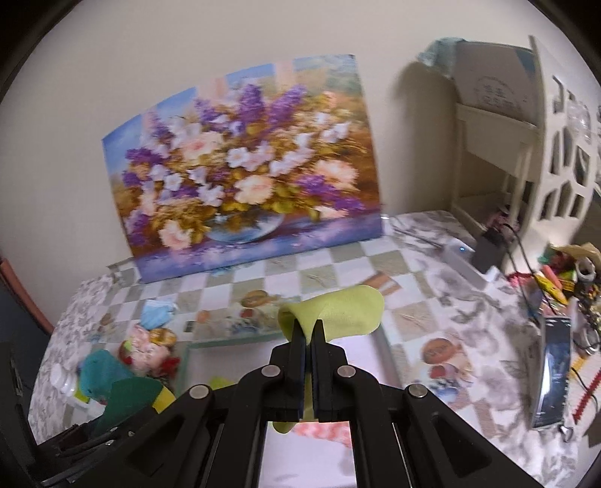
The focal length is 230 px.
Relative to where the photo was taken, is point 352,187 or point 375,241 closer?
point 352,187

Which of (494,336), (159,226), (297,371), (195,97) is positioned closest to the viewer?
(297,371)

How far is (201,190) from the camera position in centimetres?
41.2

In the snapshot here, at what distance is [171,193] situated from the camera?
1.344ft

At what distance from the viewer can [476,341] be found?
0.259 m

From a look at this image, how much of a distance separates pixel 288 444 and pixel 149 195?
52.3 centimetres

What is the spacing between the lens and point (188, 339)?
1.166ft

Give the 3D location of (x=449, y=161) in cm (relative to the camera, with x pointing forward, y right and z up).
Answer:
(46.7, 37.3, 26.7)

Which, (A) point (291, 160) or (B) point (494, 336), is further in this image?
(A) point (291, 160)

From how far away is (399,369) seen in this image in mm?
264

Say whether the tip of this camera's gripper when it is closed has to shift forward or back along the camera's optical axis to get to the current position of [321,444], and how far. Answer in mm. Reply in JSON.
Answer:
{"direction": "forward", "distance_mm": 79}

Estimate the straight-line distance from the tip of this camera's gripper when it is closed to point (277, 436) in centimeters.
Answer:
19.9

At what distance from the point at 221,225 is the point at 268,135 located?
20.3 cm

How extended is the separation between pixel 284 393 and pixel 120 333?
525 mm

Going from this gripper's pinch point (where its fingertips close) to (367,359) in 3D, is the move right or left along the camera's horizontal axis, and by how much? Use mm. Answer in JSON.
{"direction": "right", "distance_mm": 84}

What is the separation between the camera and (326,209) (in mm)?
441

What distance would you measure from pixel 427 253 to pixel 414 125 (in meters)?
0.301

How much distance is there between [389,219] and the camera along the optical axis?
1.693 ft

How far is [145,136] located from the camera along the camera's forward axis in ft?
1.147

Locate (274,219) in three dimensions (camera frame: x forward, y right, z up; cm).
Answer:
(44.5, -6.0, 8.8)

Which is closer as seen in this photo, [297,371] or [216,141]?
[297,371]

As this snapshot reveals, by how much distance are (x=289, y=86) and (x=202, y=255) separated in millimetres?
393

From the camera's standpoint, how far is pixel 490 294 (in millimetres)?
308

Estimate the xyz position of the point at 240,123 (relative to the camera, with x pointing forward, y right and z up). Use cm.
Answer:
(36.3, -12.0, 26.4)

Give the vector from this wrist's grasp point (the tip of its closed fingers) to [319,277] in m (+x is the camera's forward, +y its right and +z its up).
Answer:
(0.284, 0.025, 0.012)

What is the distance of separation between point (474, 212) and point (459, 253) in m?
0.290

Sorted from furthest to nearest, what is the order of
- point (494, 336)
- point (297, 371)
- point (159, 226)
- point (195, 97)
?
point (159, 226)
point (195, 97)
point (494, 336)
point (297, 371)
